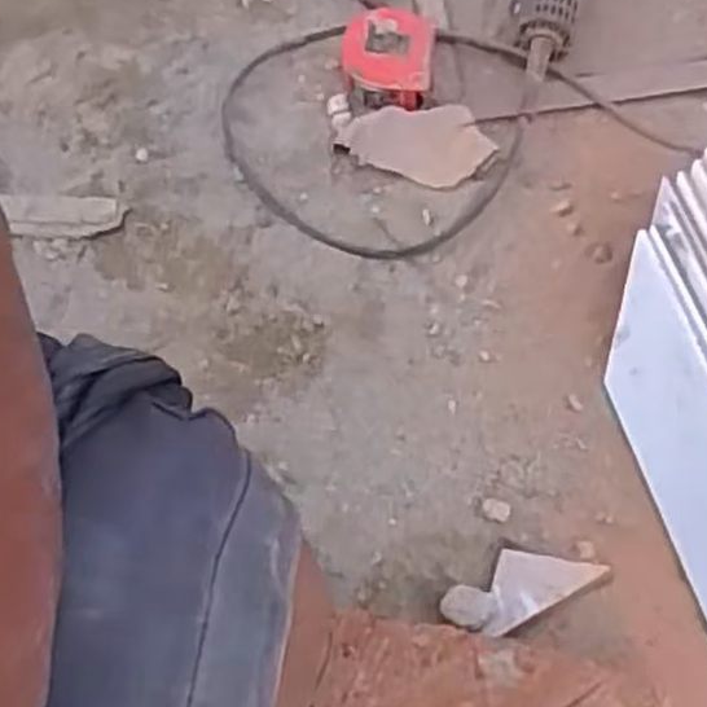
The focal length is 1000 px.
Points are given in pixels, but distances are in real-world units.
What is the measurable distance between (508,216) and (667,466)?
0.224 metres

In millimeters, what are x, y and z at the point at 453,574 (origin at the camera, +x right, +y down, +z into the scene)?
(63, 137, 628)

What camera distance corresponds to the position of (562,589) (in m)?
0.602

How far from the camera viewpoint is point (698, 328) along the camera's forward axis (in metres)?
0.620

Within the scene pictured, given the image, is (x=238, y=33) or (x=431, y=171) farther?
(x=238, y=33)

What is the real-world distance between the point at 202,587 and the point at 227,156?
55.9 cm

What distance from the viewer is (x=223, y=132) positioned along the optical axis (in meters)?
0.779

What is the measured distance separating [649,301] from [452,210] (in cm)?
17.0

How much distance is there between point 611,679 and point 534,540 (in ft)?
0.374

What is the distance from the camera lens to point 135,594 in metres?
0.245

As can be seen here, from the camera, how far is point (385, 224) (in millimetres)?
740

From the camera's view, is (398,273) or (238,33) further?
(238,33)

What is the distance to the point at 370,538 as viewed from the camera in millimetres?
634

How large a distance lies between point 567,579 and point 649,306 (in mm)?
182

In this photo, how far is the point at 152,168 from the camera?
0.766 meters

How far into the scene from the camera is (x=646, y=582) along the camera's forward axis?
24.08 inches

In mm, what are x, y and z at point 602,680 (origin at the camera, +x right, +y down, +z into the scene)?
(134, 174, 539)

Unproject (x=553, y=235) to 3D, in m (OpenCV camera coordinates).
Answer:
(0.149, -0.089, 0.734)

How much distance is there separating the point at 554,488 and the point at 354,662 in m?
0.179

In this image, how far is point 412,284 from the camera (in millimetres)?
713
